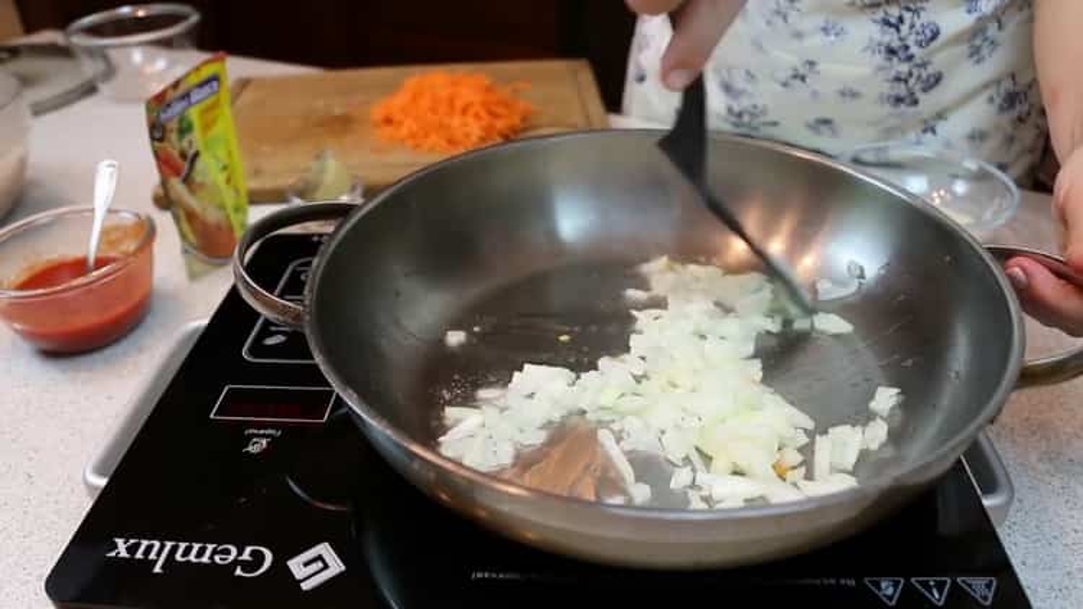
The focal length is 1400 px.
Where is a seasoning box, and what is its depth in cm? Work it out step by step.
Pixel: (201, 163)
Endpoints: (192, 68), (210, 267)
Size in the image = √((210 - 192)² + (267 - 68)²) = 200 px
Actual size ≈ 10.9 cm
Depth = focal length × actual size / size in the image = 1400 × 10.9 / 200 = 76.3 cm
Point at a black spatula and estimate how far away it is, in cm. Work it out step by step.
Pixel: (693, 171)
Endpoints: (682, 95), (806, 315)
Size in the image = √((806 - 682)² + (315 - 95)²) = 253 px
Actual size ≈ 12.9 cm
Depth = focal length × actual size / size in the image = 1400 × 12.9 / 253 = 71.4 cm
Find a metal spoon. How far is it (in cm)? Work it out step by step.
Pixel: (101, 204)
Endpoints: (88, 272), (110, 159)
Size in the image = √((110 - 88)² + (272 - 159)²) = 115 px
Actual size ≈ 6.1 cm
Depth = focal length × actual size / size in the image = 1400 × 6.1 / 115 = 74.3 cm
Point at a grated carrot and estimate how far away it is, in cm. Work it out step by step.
Pixel: (451, 113)
Endpoints: (370, 117), (533, 108)
Size in the image = √((533 - 370)² + (117 - 108)²) = 163 px
Actual size ≈ 11.1 cm
Depth = focal length × actual size / size in the image = 1400 × 11.1 / 163 = 95.3 cm
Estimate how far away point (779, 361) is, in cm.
69.0
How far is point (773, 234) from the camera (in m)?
0.75
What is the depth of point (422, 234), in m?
0.72
